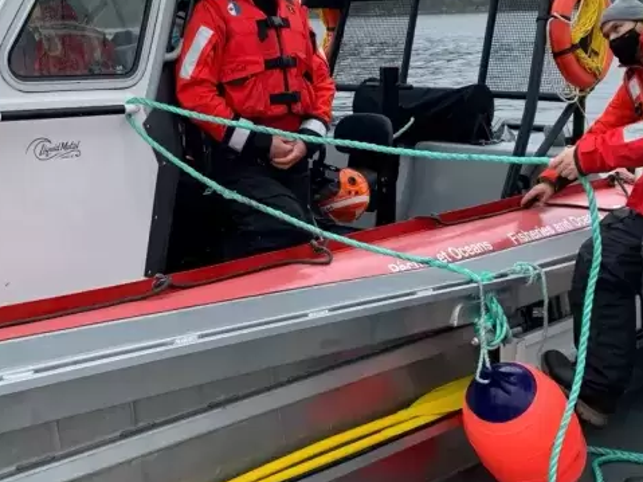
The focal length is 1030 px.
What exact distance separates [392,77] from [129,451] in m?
2.89

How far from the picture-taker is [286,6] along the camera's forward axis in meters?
3.28

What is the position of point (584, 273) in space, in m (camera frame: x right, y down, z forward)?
(0.84, 0.10, 3.37)

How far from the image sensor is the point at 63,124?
2671 millimetres

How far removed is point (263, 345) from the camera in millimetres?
2524

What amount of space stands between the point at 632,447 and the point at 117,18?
7.52 ft

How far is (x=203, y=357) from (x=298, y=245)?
0.93m

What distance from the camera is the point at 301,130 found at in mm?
3279

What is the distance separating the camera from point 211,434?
2.51 meters

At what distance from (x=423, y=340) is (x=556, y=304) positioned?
77 centimetres

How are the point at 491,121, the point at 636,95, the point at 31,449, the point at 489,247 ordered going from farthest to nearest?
the point at 491,121 → the point at 636,95 → the point at 489,247 → the point at 31,449

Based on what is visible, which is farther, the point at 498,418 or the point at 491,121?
the point at 491,121

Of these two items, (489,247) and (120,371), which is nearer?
(120,371)

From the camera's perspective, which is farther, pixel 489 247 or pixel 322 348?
pixel 489 247

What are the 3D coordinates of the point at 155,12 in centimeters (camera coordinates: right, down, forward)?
(-48, -65, 290)

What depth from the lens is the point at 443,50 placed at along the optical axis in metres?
4.98

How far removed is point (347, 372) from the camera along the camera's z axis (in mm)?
2852

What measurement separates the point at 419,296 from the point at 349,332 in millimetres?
250

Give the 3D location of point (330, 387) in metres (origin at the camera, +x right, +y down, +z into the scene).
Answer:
(0.02, 0.39, 2.80)

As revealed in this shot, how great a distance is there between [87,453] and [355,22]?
11.0 ft

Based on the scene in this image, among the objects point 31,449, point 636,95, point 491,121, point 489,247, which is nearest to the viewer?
point 31,449

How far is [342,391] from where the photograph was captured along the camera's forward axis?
2.88 m

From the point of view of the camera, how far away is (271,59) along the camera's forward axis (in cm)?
317
